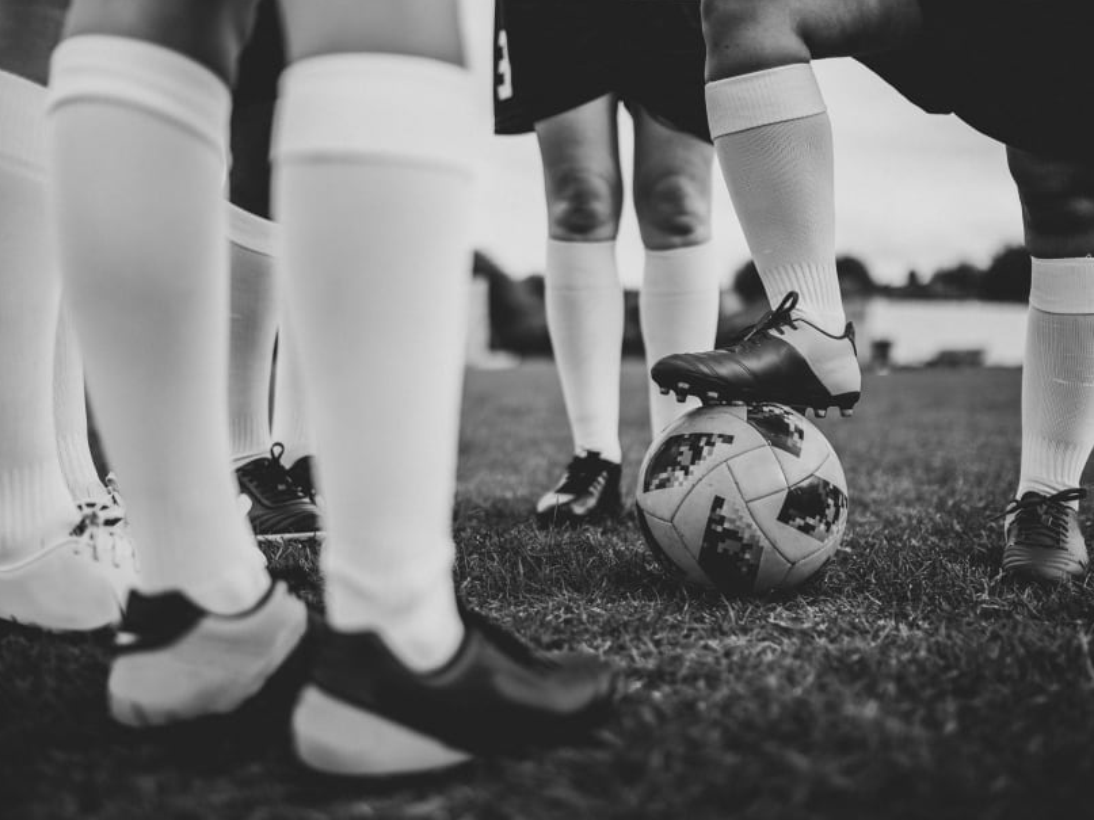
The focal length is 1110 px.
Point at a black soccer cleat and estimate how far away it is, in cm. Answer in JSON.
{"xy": [443, 702], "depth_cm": 67.1}
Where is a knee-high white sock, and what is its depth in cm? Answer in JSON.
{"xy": [380, 323], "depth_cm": 65.9}
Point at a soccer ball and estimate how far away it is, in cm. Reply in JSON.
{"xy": [743, 498], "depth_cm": 111.8}
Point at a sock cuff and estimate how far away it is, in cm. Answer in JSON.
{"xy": [377, 110], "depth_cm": 65.4}
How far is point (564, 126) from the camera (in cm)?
165.1
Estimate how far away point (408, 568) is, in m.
0.675
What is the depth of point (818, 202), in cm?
117.4
